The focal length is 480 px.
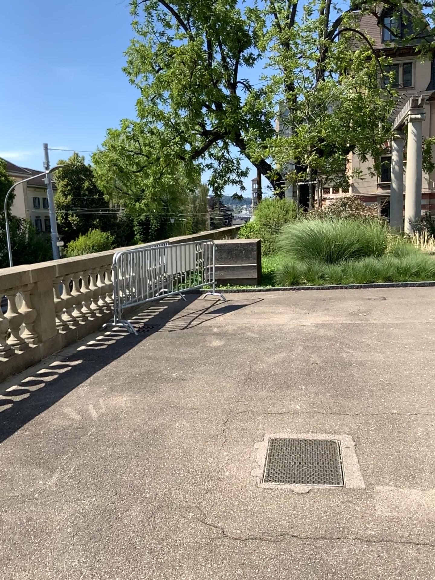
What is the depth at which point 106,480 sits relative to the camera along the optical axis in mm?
2865

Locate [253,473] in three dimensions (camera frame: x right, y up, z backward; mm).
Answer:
(216, -1103, -2801)

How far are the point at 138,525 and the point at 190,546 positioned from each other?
1.08 ft

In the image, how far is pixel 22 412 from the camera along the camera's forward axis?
3984mm

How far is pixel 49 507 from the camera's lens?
2625 millimetres

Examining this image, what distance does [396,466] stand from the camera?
275 cm

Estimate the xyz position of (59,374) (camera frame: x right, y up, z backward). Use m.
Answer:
(-1.62, -0.93, -4.96)

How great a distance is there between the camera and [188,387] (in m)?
4.37

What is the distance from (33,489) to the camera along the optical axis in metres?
2.83

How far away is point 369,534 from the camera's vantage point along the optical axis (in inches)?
87.1

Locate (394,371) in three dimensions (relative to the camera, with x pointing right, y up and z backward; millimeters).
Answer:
(1592, -788, -4320)

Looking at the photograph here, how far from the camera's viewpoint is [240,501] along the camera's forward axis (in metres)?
2.55

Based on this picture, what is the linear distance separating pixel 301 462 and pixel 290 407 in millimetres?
830

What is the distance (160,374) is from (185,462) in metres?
1.88

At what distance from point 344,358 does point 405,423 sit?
1.60m

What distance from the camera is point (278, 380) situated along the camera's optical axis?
4.36m

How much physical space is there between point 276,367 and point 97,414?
1804 mm
